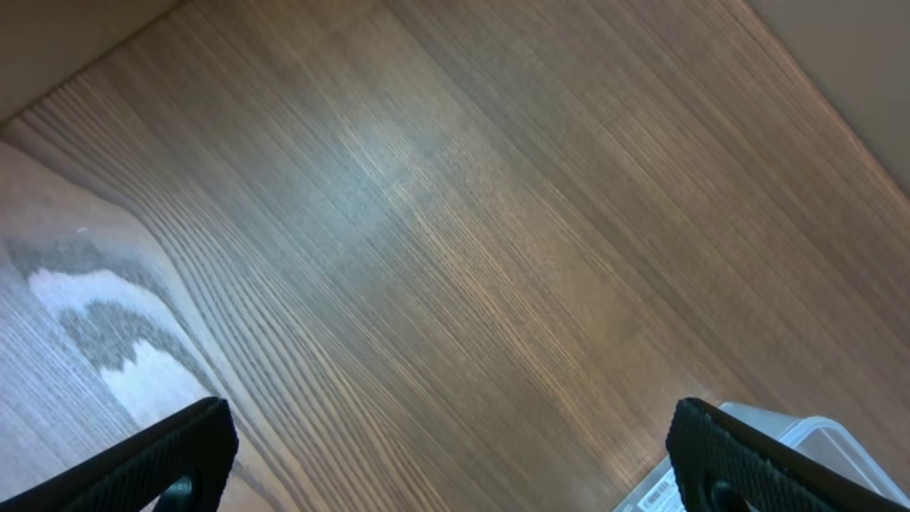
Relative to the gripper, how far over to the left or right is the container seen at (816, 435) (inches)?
10.3 right
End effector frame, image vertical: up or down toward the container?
down
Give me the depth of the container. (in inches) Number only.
13.0
